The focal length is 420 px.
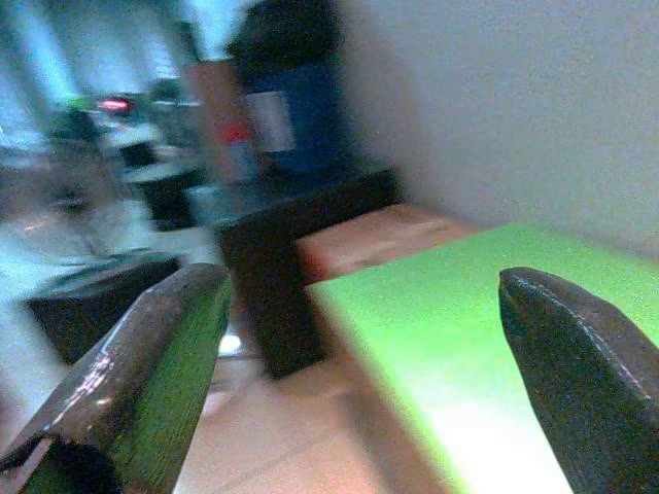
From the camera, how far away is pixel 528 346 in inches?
3.52

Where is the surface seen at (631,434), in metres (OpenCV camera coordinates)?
(0.044, 0.027, 0.061)

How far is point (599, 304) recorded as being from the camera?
7.8 cm

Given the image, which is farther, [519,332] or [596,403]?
[519,332]

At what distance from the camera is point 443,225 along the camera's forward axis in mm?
923

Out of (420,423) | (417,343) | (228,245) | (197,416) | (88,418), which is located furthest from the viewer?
(228,245)

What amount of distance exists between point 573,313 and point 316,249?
857 mm

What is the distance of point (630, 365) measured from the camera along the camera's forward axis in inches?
2.53

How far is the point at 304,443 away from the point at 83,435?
0.97m

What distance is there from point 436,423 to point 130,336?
1.305 feet

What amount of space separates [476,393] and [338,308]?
0.24 meters

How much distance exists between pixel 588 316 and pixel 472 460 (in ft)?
1.14

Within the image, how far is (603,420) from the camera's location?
2.62 inches

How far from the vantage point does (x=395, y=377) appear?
0.47 meters

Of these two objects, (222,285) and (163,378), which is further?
(222,285)

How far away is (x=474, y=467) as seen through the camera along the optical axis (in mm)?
361

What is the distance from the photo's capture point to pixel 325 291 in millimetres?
679

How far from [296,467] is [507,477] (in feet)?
2.10

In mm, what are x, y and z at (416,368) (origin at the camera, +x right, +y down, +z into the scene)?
(94, 135, 480)

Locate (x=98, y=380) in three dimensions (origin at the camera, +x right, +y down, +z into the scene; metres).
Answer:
(-0.035, 0.019, 0.061)

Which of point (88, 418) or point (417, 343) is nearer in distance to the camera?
point (88, 418)

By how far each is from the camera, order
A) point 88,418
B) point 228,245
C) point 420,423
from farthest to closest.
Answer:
point 228,245 → point 420,423 → point 88,418

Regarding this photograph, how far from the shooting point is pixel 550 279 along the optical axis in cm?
8.8
